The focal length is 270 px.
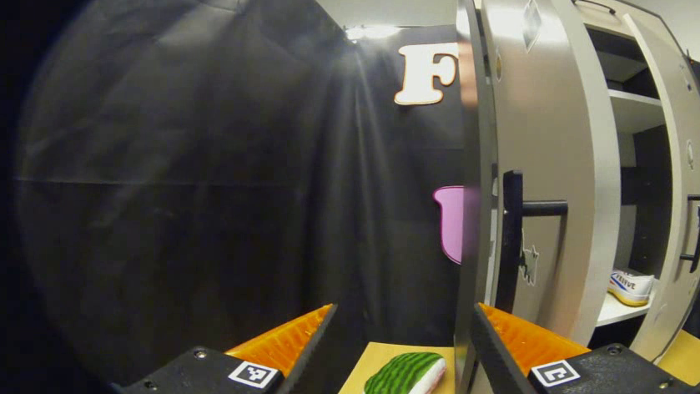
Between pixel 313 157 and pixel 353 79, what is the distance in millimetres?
418

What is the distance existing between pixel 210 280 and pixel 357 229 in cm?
59.4

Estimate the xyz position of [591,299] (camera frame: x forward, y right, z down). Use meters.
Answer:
(0.079, 0.112, 0.060)

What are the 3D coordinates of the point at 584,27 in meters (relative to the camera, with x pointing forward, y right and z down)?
(0.070, 0.118, -0.106)

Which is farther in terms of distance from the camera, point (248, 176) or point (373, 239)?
point (373, 239)

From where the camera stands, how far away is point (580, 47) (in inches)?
2.95

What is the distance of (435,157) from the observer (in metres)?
0.81

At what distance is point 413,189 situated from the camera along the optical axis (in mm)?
850

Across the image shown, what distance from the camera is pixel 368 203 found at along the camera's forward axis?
907 millimetres

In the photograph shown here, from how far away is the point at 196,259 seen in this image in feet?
1.17

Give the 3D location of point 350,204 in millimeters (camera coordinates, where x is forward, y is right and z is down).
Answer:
(881, 2, 30)

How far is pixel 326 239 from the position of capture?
0.79 metres

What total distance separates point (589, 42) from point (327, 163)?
75.8 cm

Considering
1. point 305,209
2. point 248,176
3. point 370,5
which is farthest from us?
point 370,5

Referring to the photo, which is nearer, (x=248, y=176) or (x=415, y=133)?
(x=248, y=176)

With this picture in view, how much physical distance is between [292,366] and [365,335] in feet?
3.13

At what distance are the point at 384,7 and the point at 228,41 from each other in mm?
842

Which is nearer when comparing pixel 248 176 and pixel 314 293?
pixel 248 176

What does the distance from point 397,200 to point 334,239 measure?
0.831 feet

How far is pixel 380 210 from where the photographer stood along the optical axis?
89.3cm

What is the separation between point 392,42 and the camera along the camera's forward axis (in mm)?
855

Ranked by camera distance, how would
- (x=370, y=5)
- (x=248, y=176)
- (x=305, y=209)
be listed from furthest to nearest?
(x=370, y=5) → (x=305, y=209) → (x=248, y=176)

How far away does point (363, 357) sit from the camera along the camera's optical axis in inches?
27.58
